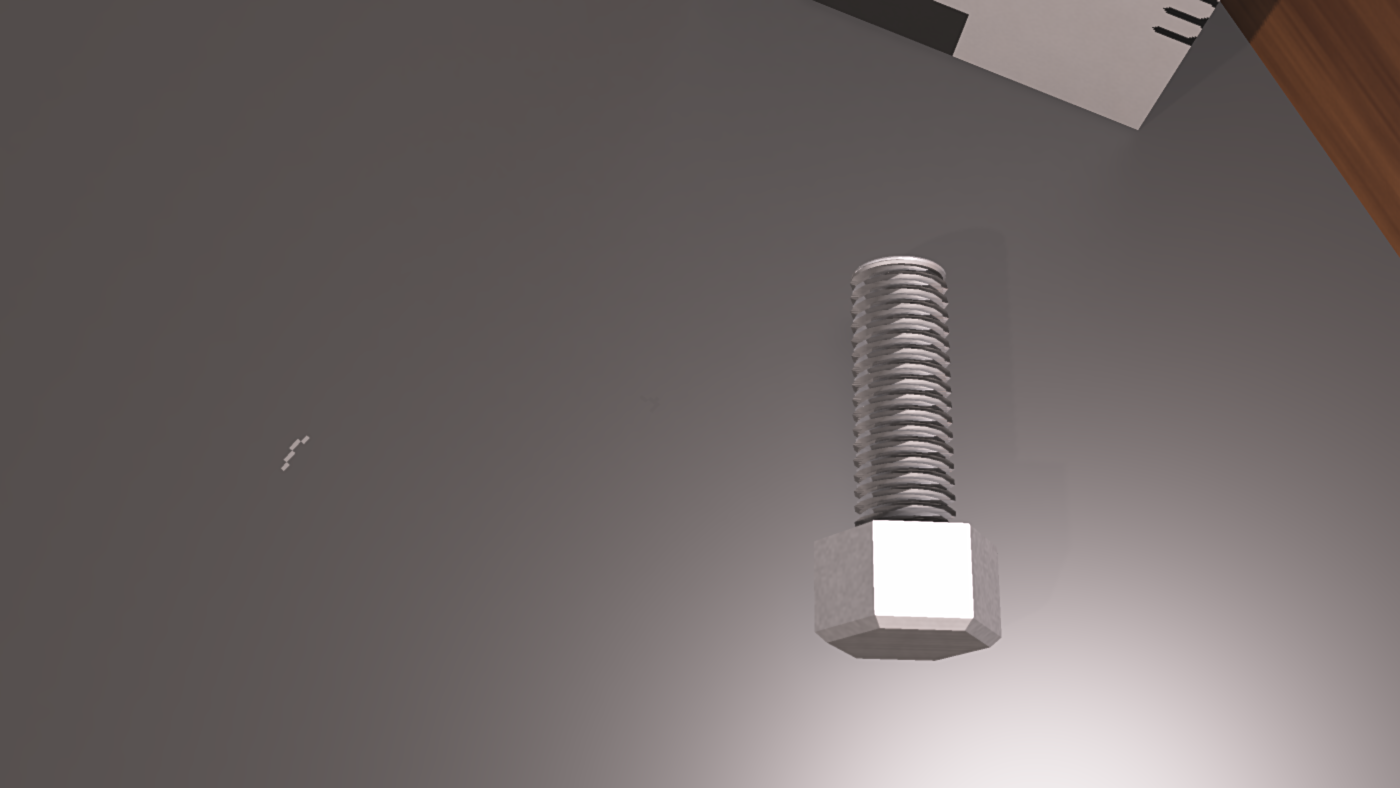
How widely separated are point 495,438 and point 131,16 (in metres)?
0.101

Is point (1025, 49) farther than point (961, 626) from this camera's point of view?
Yes

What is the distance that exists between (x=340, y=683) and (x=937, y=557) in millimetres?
94

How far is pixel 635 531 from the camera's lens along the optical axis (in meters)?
0.286

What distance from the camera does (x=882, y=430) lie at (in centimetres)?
27.6

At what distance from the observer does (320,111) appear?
12.11 inches

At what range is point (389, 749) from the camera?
0.271m

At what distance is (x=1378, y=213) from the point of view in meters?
0.314

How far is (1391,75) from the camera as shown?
0.967ft

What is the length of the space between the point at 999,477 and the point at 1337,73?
93 mm

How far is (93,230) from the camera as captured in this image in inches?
11.69

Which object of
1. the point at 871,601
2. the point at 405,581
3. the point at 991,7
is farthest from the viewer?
the point at 991,7

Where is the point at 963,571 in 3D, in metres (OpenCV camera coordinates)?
(0.039, 0.026, 0.262)

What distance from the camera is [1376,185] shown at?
0.311 meters

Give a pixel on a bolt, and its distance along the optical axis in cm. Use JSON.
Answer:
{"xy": [902, 526], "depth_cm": 26.3}

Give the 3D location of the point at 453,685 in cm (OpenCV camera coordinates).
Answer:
(-3.8, 4.5, 27.5)

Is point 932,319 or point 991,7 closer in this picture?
point 932,319
